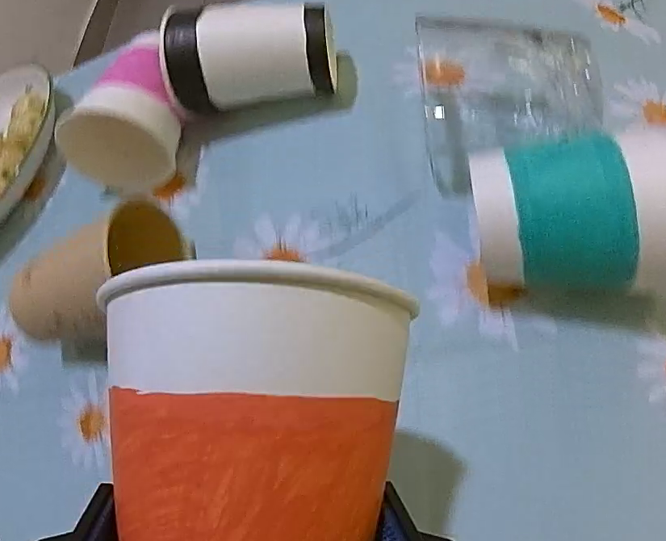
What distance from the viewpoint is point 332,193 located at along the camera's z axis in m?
0.262

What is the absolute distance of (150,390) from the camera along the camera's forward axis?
82 mm

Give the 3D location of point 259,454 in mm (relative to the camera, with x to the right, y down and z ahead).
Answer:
(-12, 31, 78)

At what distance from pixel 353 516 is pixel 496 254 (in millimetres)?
128

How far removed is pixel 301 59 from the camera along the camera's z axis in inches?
10.08

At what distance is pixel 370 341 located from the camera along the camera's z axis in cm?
9.1

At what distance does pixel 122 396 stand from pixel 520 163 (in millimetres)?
163

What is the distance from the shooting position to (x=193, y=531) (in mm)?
75

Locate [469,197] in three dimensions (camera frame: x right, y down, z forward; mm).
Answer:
(69, -38, 243)

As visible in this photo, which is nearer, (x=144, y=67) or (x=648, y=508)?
(x=648, y=508)

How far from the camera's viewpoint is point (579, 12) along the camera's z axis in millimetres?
285

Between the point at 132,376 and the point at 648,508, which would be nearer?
the point at 132,376

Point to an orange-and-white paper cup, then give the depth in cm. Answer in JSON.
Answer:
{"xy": [247, 482], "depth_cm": 7.7}

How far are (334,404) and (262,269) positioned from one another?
27 millimetres

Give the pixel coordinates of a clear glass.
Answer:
[504, 86]

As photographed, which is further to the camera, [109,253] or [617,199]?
[109,253]

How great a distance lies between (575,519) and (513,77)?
0.617 ft

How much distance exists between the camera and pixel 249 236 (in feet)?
0.858

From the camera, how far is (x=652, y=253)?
0.159 metres

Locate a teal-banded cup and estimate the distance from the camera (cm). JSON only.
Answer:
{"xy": [581, 211], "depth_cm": 16.7}
